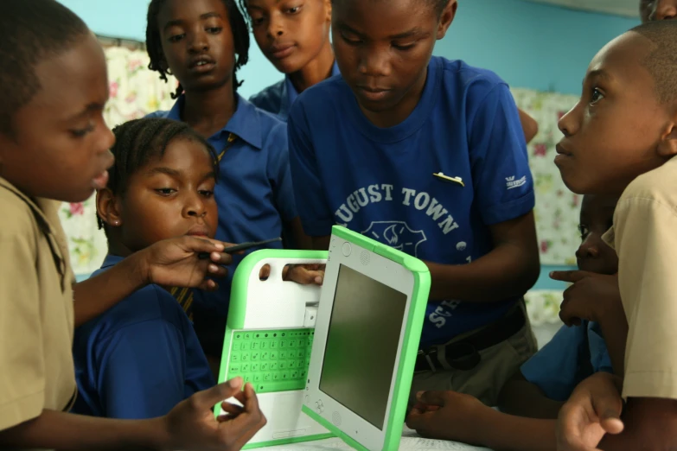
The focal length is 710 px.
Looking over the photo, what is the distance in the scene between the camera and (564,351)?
121 cm

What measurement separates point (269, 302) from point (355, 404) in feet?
0.60

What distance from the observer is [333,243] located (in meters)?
0.98

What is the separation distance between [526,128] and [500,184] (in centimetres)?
52

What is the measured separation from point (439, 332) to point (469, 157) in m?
0.32

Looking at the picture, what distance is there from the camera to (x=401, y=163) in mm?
1236

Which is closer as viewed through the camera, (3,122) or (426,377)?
(3,122)

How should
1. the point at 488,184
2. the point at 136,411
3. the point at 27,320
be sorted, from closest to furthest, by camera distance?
the point at 27,320, the point at 136,411, the point at 488,184

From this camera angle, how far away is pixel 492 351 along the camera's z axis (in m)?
1.30

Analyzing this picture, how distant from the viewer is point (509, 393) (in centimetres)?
124

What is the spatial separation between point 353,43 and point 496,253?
42 cm

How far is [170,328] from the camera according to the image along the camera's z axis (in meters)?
1.04

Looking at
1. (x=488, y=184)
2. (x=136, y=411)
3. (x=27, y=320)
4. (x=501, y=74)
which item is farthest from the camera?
(x=501, y=74)

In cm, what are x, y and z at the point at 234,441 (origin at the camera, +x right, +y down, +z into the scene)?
(-12, 26, 85)

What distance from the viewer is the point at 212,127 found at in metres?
1.60

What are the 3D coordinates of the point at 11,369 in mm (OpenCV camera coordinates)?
(-332, 146, 723)

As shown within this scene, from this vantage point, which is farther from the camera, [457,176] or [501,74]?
[501,74]

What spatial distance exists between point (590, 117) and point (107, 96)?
65 centimetres

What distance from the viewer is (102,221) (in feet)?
4.23

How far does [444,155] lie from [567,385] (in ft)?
1.43

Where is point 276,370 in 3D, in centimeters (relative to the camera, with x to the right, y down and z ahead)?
(-9, 20, 100)

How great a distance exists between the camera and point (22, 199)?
789mm

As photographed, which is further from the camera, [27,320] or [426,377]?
[426,377]
